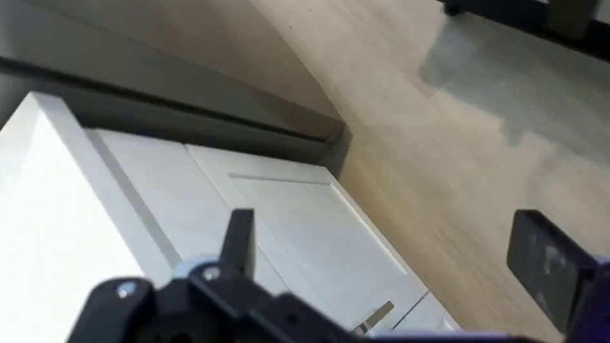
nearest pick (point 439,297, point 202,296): Point 202,296.
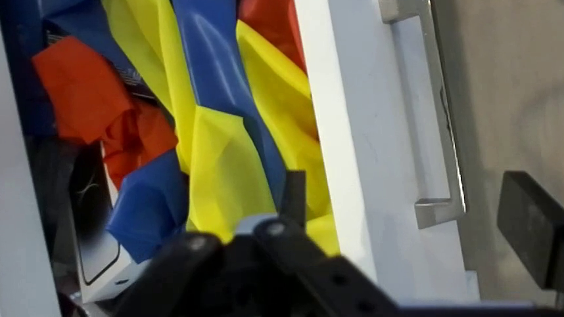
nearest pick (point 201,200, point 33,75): Point 201,200.
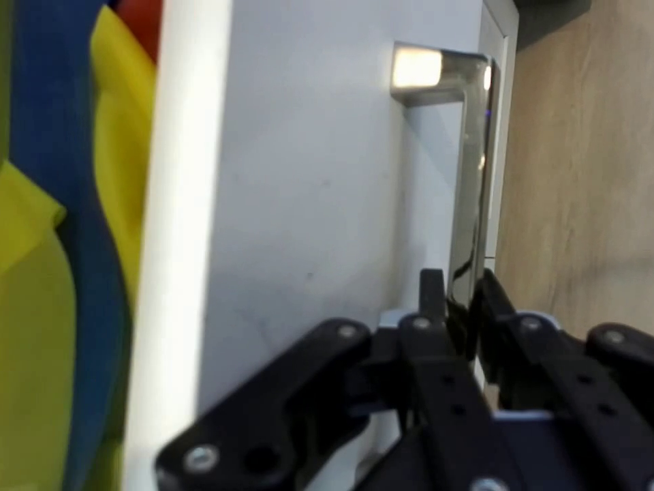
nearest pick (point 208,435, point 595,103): Point 208,435.
